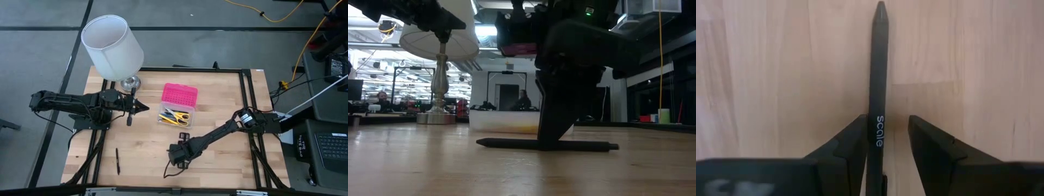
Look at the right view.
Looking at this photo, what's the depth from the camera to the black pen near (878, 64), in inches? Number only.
3.5
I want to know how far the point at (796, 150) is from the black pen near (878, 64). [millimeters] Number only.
62
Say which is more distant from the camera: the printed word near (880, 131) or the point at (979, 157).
printed word near (880, 131)
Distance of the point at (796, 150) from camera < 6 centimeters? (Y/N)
N
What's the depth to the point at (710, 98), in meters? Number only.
0.084
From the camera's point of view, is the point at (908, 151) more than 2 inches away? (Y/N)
Y
